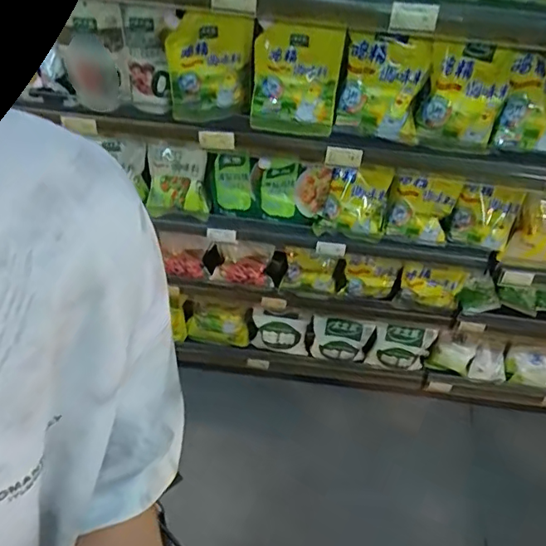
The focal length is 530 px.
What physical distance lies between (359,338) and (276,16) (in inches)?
34.49

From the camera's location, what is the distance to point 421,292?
4.287 ft

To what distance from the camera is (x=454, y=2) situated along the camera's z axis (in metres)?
0.817

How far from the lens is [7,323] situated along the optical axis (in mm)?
218

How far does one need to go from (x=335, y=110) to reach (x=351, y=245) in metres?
0.347

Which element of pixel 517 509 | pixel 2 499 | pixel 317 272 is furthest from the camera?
pixel 517 509

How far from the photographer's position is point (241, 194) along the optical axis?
114.3 centimetres

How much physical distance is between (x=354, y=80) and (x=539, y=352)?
1.022 metres

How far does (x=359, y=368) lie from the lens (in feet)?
5.201

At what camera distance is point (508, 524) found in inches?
58.43

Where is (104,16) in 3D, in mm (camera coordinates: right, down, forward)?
(-270, -412, 855)

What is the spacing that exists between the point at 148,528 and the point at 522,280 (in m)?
1.044

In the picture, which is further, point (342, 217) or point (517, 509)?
point (517, 509)

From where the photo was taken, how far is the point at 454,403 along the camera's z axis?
1624 millimetres

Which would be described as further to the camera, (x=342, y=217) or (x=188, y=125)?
(x=342, y=217)

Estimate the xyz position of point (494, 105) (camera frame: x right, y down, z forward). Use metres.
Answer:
(0.370, -0.279, 0.890)

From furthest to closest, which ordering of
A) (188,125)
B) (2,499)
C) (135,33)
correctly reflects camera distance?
(188,125), (135,33), (2,499)

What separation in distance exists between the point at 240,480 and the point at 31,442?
1304 millimetres

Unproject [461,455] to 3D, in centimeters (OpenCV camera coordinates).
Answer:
(55.7, 53.7, 157.1)

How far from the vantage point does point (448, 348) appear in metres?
1.576

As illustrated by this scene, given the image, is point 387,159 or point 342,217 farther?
point 342,217

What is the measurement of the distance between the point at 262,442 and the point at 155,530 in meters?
1.204

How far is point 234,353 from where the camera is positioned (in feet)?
5.198
